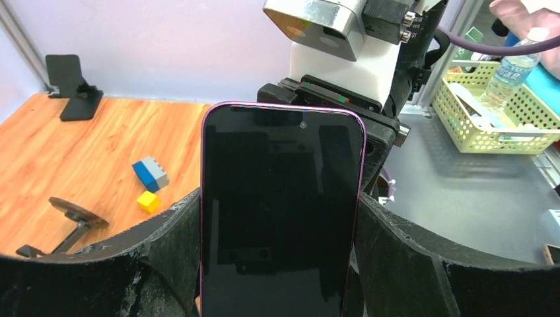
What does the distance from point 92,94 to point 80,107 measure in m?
0.051

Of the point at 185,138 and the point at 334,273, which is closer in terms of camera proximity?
the point at 334,273

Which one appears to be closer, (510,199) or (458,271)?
(458,271)

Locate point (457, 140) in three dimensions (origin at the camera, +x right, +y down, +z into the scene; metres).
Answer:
(0.402, -0.049, 0.662)

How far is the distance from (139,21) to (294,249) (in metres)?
0.724

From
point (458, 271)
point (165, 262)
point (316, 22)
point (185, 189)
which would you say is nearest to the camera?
point (458, 271)

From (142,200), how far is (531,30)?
866 millimetres

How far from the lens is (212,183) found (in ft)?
0.391

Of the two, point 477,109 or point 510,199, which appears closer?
point 510,199

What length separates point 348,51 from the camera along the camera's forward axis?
0.435ft

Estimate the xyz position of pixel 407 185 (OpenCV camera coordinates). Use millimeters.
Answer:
(252, 50, 590)

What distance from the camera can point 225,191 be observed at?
12.0 centimetres

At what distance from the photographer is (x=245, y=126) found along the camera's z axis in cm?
11.5

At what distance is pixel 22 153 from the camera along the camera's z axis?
59.7 cm

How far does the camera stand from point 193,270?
11.1 centimetres

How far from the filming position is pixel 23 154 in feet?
1.953

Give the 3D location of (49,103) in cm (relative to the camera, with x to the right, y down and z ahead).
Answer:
(-59.4, -14.6, 70.9)

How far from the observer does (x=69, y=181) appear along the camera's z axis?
55.5cm

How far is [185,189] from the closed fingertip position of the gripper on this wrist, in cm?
45.3

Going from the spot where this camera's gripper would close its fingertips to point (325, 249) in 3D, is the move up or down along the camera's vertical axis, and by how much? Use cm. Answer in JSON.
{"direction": "down", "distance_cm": 2.3}

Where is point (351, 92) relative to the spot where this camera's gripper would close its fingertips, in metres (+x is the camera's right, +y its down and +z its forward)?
(0.038, -0.055, 0.007)

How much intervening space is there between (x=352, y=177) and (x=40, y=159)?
71.3 centimetres

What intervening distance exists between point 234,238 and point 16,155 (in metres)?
0.717

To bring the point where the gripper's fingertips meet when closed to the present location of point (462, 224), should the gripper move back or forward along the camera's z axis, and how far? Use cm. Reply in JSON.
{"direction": "forward", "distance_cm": 38.3}

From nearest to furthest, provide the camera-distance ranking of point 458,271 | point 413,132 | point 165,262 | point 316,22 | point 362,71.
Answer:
point 458,271
point 165,262
point 316,22
point 362,71
point 413,132

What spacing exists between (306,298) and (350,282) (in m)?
0.022

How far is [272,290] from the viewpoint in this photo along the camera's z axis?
5.22 inches
